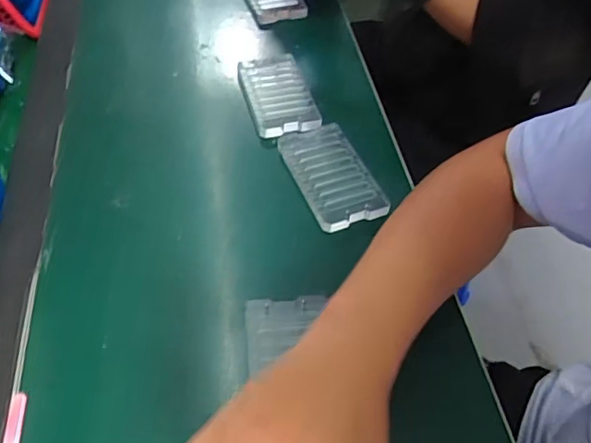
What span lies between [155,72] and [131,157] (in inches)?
5.68

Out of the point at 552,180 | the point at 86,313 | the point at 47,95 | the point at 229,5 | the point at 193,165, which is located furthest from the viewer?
the point at 229,5

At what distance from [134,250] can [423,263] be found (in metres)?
0.252

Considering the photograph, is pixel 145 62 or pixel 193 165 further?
pixel 145 62

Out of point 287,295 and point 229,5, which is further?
point 229,5

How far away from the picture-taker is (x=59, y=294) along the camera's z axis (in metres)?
0.427

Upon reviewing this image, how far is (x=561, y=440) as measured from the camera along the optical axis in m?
0.433

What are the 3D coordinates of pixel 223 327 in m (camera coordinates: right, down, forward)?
(-0.059, 0.086, 0.423)

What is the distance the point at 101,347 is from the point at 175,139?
23.6 cm

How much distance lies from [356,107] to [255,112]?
0.126 metres

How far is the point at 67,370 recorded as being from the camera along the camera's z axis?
0.390m

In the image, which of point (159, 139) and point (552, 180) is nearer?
point (552, 180)

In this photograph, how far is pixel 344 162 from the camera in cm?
52.5

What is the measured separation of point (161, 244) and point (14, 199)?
155 mm

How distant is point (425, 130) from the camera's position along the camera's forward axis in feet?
2.533

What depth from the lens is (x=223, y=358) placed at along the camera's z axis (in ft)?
1.333

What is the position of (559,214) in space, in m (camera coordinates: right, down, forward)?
(0.193, -0.005, 0.382)

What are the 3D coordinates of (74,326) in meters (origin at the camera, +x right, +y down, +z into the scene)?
(-0.175, 0.083, 0.412)

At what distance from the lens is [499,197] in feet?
1.297

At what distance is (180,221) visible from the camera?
487 millimetres

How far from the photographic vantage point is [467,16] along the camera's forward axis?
0.608 meters

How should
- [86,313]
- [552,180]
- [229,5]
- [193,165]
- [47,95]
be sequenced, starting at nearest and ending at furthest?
[552,180] → [86,313] → [193,165] → [47,95] → [229,5]

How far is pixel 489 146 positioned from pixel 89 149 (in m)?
0.380
